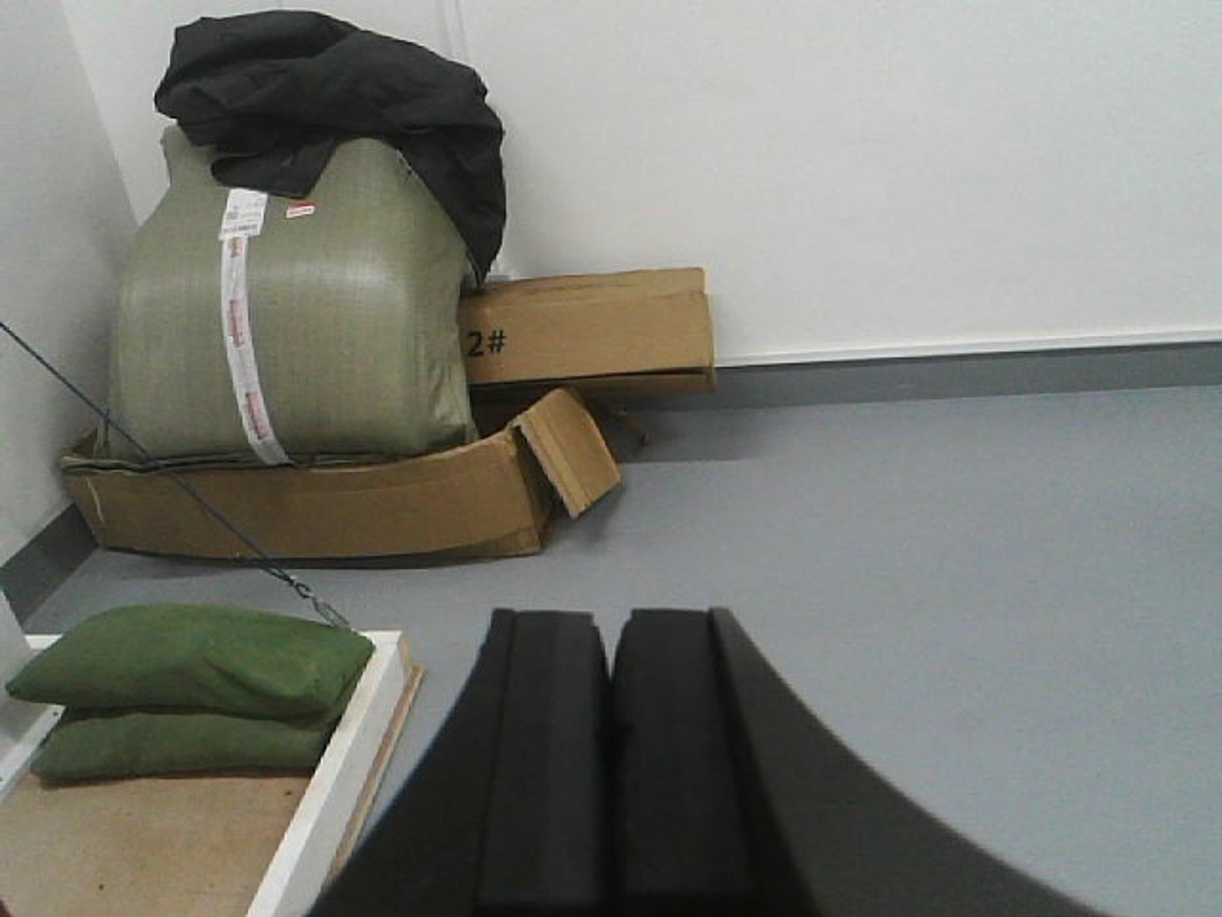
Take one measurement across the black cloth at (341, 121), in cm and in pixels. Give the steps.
Physical size ≈ 61.9 cm
Edge pixels: (171, 58), (505, 183)
Size in the image = √((505 - 171)² + (183 - 58)²) = 357 px
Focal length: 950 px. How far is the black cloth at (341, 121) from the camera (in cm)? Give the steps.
Distance from the camera = focal length × physical size / size in the image = 950 × 61.9 / 357 = 164.7 cm
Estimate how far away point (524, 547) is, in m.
1.72
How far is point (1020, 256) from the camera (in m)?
1.92
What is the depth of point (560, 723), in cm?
10.7
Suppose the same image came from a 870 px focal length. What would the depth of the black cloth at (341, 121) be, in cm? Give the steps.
Distance from the camera = focal length × physical size / size in the image = 870 × 61.9 / 357 = 150.8 cm
